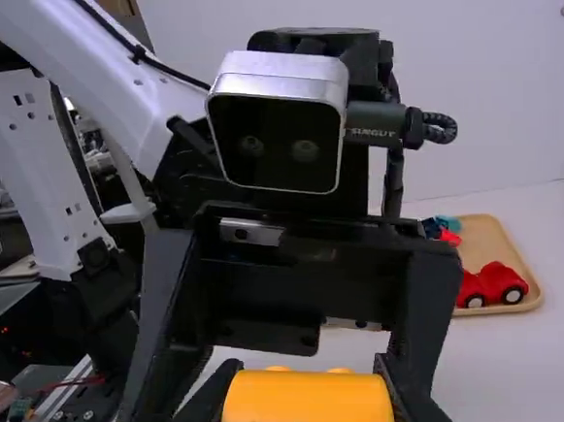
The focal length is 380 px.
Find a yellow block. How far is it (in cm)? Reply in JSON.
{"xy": [285, 417], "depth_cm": 6.8}
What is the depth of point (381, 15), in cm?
67.6
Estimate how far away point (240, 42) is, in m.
0.726
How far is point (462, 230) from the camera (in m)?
0.672
